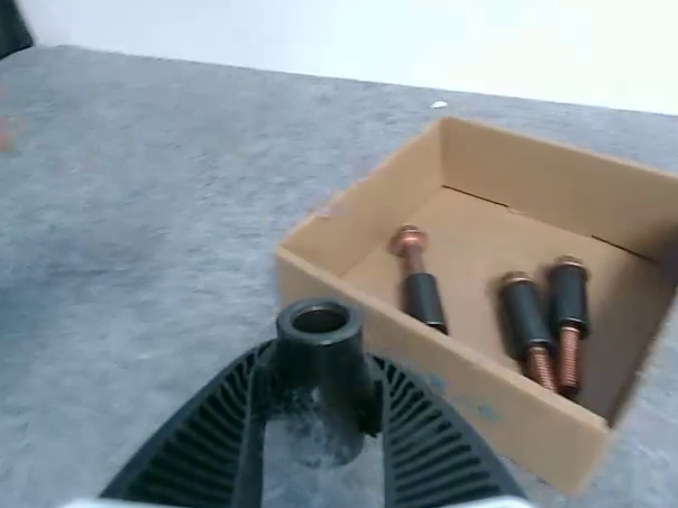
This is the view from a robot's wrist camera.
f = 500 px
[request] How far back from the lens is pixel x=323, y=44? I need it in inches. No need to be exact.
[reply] 19 inches
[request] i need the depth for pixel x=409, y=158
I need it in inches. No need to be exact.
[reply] 12 inches
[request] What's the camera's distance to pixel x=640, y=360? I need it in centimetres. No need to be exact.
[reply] 20 centimetres
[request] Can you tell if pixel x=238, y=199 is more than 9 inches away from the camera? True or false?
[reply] true
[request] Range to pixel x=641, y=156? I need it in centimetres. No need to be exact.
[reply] 34 centimetres
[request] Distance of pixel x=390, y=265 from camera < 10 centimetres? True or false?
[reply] false
